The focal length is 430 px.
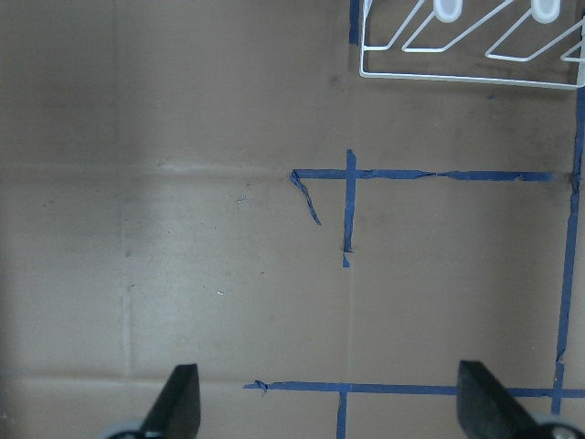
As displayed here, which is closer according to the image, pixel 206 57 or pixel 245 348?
pixel 206 57

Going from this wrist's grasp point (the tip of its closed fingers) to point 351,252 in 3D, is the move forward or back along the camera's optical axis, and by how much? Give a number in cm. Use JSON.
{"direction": "forward", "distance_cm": 30.5}

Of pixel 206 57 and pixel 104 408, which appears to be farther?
pixel 104 408

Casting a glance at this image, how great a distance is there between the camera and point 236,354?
0.482 m

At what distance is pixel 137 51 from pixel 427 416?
0.513 metres

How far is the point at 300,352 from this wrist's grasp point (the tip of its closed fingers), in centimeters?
33.2

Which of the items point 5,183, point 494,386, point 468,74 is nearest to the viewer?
point 494,386

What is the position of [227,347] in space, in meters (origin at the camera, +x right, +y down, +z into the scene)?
(-0.076, 0.144, 0.482)

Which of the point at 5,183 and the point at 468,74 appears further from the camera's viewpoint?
the point at 5,183

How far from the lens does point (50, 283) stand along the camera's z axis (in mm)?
481

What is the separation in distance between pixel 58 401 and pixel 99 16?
0.437 metres

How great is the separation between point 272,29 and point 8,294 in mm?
419

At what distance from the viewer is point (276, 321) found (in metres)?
0.476

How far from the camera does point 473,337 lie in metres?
0.470

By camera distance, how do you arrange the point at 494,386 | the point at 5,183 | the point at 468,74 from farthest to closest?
the point at 5,183
the point at 468,74
the point at 494,386

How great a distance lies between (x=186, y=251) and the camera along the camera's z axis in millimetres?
472

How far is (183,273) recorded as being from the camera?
47.5 centimetres

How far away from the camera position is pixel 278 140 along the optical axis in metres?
0.455

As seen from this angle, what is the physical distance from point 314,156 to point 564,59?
27.3 centimetres

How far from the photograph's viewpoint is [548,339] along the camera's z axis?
1.535 feet

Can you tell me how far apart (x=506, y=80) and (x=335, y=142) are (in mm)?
187

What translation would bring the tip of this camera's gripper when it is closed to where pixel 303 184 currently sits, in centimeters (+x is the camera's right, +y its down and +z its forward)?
(-0.2, -9.6, 29.9)

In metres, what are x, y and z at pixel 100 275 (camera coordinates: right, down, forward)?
(-0.219, 0.063, 0.478)

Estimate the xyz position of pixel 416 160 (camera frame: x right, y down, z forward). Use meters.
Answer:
(0.130, -0.063, 0.453)

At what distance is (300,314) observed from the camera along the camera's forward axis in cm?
47.5

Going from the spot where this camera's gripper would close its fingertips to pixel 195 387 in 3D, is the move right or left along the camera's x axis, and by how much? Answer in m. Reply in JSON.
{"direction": "left", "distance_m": 0.045}
